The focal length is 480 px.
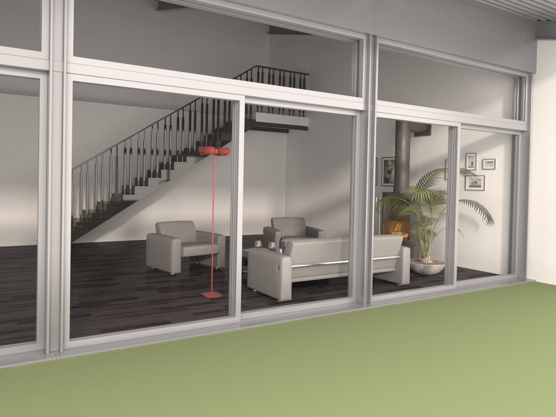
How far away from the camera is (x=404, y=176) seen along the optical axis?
8.54 meters

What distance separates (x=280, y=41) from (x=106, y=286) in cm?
908

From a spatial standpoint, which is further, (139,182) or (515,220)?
(139,182)

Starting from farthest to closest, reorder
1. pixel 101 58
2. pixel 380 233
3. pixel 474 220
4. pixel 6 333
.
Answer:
1. pixel 101 58
2. pixel 380 233
3. pixel 474 220
4. pixel 6 333

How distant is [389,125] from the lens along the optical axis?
967 centimetres

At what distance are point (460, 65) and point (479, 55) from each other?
269 millimetres

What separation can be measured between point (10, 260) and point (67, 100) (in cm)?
530

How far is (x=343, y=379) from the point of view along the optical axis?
3.43m

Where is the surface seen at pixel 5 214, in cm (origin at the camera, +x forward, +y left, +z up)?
(948, 537, -49)

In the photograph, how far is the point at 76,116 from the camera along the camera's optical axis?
10.1 metres

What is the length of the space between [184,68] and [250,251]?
769cm

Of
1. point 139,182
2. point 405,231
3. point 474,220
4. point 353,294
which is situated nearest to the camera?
point 353,294

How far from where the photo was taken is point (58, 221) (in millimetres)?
3794

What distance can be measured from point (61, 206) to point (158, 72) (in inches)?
54.6

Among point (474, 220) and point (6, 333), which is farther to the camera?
point (474, 220)

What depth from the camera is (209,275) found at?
703 cm

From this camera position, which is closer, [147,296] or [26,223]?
[147,296]

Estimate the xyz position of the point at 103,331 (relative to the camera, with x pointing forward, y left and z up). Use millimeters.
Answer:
(4378, 1588, -1288)

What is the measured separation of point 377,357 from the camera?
3867 millimetres

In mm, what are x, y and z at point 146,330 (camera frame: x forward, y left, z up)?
(4194, 1143, -1225)

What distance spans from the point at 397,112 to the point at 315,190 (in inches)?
243

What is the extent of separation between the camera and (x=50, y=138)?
370 cm

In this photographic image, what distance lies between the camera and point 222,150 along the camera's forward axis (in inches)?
224
